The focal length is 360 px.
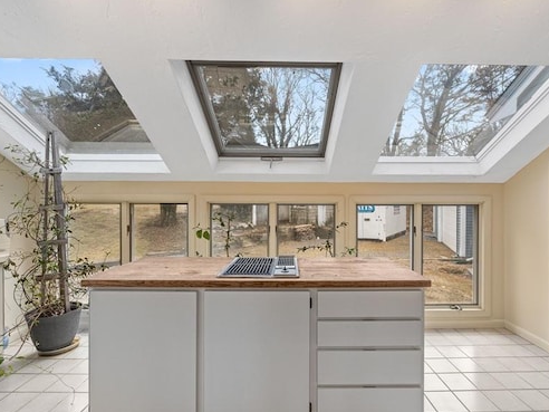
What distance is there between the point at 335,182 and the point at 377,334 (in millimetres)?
1941

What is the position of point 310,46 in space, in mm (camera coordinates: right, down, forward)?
(203, -883, 1994)

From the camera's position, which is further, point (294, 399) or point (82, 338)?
point (82, 338)

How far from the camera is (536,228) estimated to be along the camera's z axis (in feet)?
10.4

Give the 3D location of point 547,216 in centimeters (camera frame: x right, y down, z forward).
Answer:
(236, 9, 302)

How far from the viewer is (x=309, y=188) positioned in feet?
12.0

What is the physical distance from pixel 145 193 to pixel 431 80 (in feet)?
9.24

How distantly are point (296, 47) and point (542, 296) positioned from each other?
304 centimetres

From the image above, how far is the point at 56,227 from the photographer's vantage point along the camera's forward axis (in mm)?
3108

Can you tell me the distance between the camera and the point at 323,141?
3242mm

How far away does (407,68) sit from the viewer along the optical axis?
7.04 feet

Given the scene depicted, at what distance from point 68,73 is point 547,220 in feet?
13.0

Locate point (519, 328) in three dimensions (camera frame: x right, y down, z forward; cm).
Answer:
(242, 121, 345)

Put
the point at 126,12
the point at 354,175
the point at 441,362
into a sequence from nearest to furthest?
the point at 126,12 < the point at 441,362 < the point at 354,175

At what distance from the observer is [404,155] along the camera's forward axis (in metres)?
3.42

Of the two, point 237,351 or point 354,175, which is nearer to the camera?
point 237,351

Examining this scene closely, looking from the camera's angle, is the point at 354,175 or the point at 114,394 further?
the point at 354,175

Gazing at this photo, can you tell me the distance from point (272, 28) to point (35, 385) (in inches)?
113

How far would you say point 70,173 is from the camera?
3.48 m

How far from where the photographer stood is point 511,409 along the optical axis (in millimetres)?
2188

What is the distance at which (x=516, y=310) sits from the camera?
351cm

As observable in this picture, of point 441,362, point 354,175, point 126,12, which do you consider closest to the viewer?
point 126,12

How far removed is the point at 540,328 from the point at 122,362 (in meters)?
3.45
